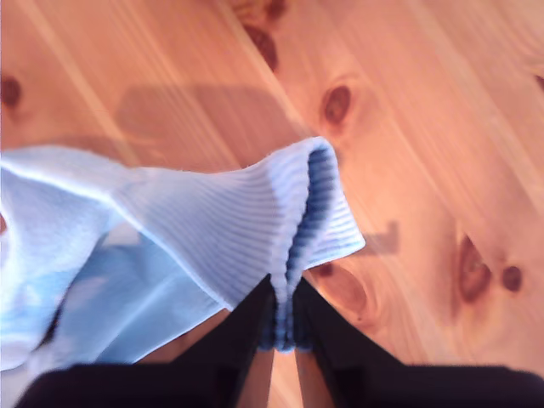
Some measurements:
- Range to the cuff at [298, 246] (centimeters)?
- About 12.4 cm
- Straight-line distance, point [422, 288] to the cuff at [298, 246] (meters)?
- About 0.137 m
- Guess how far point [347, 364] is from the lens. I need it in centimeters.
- About 7.6 cm
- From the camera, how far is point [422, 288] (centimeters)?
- About 23.0 cm
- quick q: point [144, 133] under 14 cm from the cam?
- No
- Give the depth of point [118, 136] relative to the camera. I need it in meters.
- About 0.217 m
